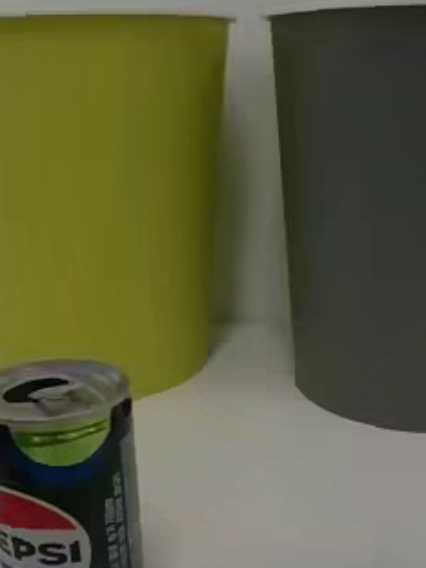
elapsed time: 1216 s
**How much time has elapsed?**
1216 seconds

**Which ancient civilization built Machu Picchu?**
The Inca

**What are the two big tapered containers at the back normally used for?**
Holding trash

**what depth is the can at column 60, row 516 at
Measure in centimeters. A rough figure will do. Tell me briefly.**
I'd estimate 22 cm.

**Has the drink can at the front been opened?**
Yes, it's open

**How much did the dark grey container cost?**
I can't tell its price from the photo.

